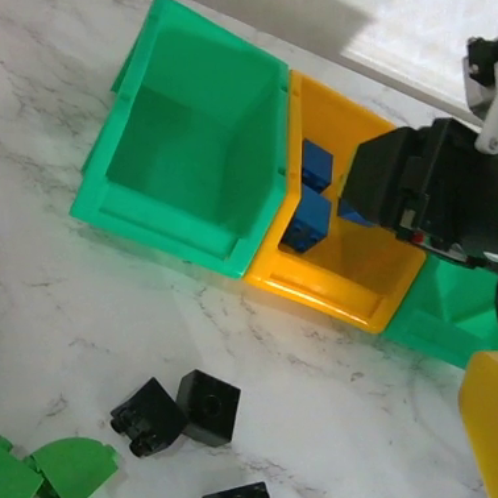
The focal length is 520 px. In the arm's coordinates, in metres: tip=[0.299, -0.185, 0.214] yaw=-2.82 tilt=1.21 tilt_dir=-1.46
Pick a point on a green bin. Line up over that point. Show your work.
Green bin: at (186, 167)
Where the gripper would land: (5, 495)
Gap right in the picture ≈ 0.090 m
Gap up in the picture ≈ 0.243 m
Picture right, in the arm's axes = (cos(yaw), sin(yaw)) = (cos(-2.82), sin(-2.82)) = (-0.949, -0.316)
Picture up, in the arm's axes = (-sin(yaw), cos(yaw)) = (0.316, -0.949)
Move = gap right × picture right + gap up × picture up = 0.090 × (-0.949, -0.316) + 0.243 × (0.316, -0.949) = (-0.009, -0.259) m
New position = tip + move = (0.299, -0.185) + (-0.009, -0.259) = (0.290, -0.444) m
Distance to move = √((-0.009)² + (-0.259)²) = 0.259 m
Lined up before the move (within 0.02 m)? 0.259 ≥ 0.02, so no
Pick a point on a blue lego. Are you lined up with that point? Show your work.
Blue lego: at (306, 231)
Where the gripper would land: (5, 495)
Gap right in the picture ≈ 0.181 m
Gap up in the picture ≈ 0.196 m
Picture right, in the arm's axes = (cos(yaw), sin(yaw)) = (cos(-2.82), sin(-2.82)) = (-0.949, -0.316)
Picture up, in the arm's axes = (-sin(yaw), cos(yaw)) = (0.316, -0.949)
Move = gap right × picture right + gap up × picture up = 0.181 × (-0.949, -0.316) + 0.196 × (0.316, -0.949) = (-0.110, -0.243) m
New position = tip + move = (0.299, -0.185) + (-0.110, -0.243) = (0.189, -0.428) m
Distance to move = √((-0.110)² + (-0.243)²) = 0.267 m
Lined up (within 0.02 m)? 0.267 ≥ 0.02, so no
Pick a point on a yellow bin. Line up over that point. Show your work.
Yellow bin: at (370, 262)
Where the gripper would land: (5, 495)
Gap right in the picture ≈ 0.234 m
Gap up in the picture ≈ 0.178 m
Picture right, in the arm's axes = (cos(yaw), sin(yaw)) = (cos(-2.82), sin(-2.82)) = (-0.949, -0.316)
Picture up, in the arm's axes = (-sin(yaw), cos(yaw)) = (0.316, -0.949)
Move = gap right × picture right + gap up × picture up = 0.234 × (-0.949, -0.316) + 0.178 × (0.316, -0.949) = (-0.166, -0.243) m
New position = tip + move = (0.299, -0.185) + (-0.166, -0.243) = (0.133, -0.428) m
Distance to move = √((-0.166)² + (-0.243)²) = 0.294 m
Lined up before the move (within 0.02 m)? 0.294 ≥ 0.02, so no
